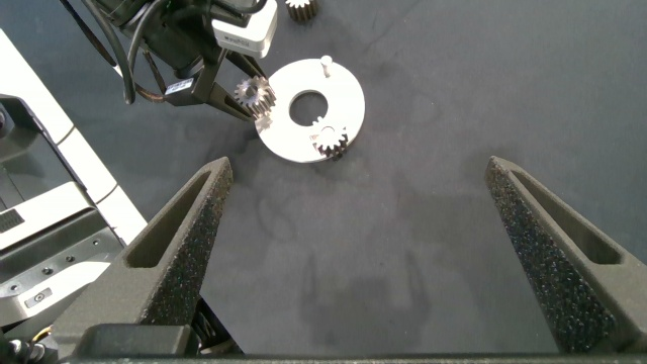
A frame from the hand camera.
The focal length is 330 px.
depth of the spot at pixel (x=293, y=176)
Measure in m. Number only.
0.389
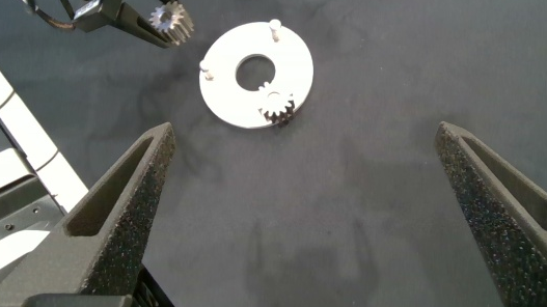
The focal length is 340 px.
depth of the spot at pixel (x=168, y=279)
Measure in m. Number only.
0.364
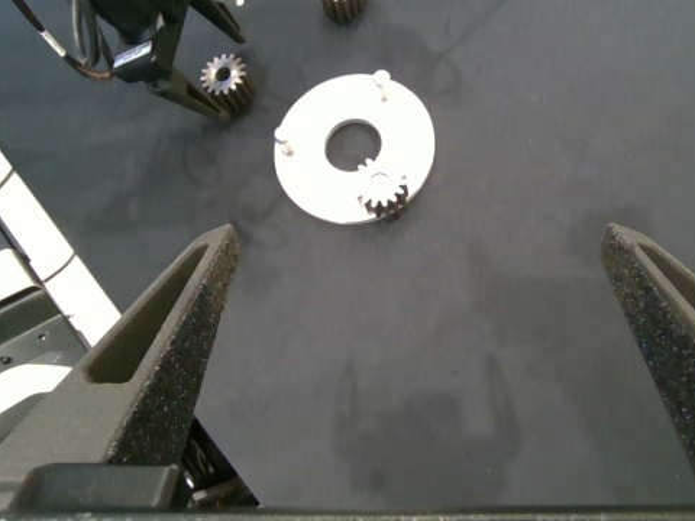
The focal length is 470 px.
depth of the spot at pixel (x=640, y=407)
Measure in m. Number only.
0.312
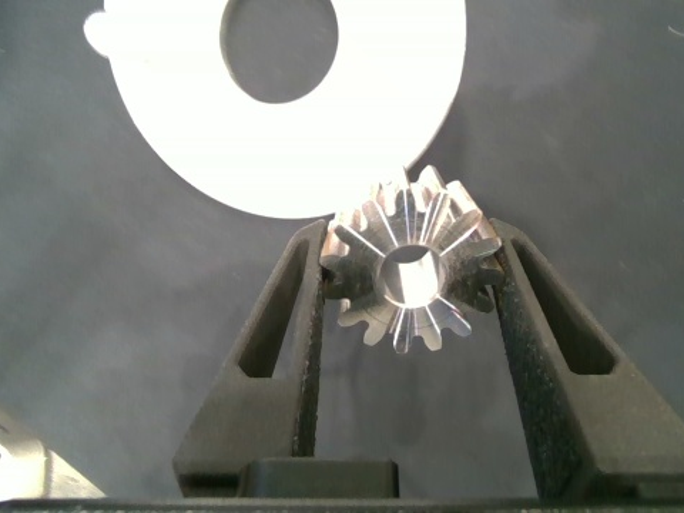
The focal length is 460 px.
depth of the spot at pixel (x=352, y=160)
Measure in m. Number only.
0.181
